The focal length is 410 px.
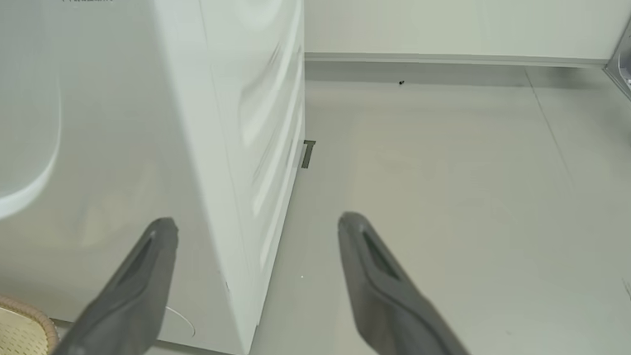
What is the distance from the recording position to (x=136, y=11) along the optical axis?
0.179 m

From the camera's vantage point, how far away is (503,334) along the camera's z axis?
1.701 ft

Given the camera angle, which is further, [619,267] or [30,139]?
[619,267]

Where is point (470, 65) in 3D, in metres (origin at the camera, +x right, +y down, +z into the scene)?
(0.336, -0.246, 0.955)

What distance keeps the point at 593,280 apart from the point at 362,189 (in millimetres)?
326

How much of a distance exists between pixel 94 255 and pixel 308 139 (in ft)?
1.651

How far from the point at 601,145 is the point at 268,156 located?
640 millimetres

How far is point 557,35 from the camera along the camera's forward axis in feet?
2.723

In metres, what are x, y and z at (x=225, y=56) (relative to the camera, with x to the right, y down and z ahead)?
(-0.061, -0.081, 0.269)

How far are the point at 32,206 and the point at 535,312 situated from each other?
567 millimetres

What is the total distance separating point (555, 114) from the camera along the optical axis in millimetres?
845

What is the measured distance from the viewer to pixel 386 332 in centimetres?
8.4

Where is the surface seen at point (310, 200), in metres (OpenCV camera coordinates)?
(-0.011, 0.037, 0.675)

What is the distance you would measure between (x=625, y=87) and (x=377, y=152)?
0.470 metres

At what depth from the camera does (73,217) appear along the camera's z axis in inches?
11.96

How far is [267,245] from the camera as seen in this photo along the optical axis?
0.492 metres

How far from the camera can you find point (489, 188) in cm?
69.9

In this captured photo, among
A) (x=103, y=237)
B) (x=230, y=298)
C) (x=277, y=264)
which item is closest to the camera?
(x=103, y=237)

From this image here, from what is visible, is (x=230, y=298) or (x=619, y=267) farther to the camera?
(x=619, y=267)

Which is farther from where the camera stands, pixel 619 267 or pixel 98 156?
pixel 619 267

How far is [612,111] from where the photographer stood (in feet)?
2.797

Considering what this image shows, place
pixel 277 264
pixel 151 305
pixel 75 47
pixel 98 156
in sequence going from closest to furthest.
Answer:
pixel 151 305
pixel 75 47
pixel 98 156
pixel 277 264

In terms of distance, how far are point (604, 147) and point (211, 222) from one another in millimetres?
755
